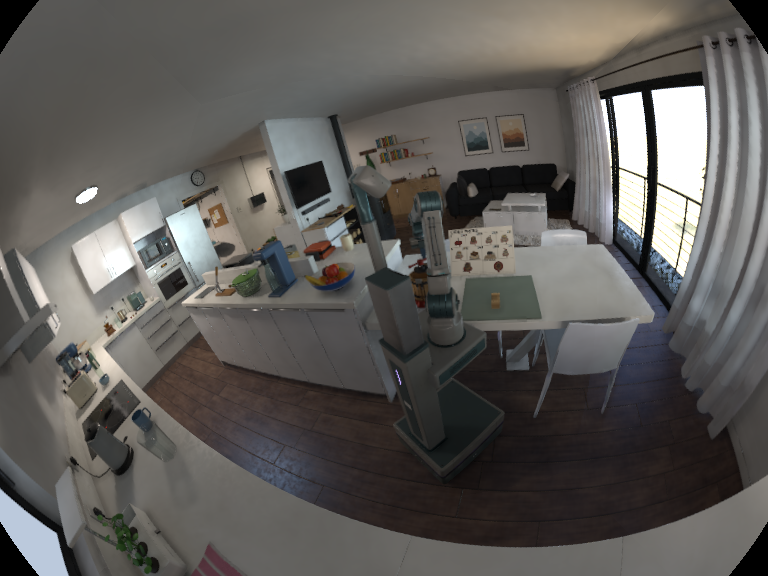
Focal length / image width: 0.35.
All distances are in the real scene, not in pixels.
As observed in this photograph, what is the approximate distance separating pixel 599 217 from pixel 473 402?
3.493 meters

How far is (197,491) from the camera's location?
568mm

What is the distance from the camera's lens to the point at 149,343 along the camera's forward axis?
8.642 ft

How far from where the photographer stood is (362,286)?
61.20 inches

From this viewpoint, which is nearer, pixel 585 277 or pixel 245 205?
pixel 585 277

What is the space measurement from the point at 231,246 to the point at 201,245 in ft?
7.320

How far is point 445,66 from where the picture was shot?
7.634 ft

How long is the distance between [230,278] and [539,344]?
8.639 feet

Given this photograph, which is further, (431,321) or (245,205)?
(245,205)

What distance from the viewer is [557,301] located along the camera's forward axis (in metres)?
1.222

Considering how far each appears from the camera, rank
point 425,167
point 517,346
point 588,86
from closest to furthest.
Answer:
point 517,346, point 588,86, point 425,167

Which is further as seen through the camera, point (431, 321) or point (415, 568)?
point (431, 321)

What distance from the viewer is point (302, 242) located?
11.982 feet

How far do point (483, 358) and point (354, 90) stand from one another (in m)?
3.342

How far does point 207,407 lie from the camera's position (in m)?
2.144

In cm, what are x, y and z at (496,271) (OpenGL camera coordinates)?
(70.8, 10.4, -160.3)

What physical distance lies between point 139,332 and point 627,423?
498.9cm

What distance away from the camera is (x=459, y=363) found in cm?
98.8

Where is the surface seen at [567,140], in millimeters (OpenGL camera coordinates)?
(3687, 2964, -3999)

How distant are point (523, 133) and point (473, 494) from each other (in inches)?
235.28

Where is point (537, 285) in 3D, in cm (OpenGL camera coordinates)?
(88.4, 1.4, -139.0)

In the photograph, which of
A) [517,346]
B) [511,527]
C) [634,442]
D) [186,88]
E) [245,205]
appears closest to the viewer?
[511,527]

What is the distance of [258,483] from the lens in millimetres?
606
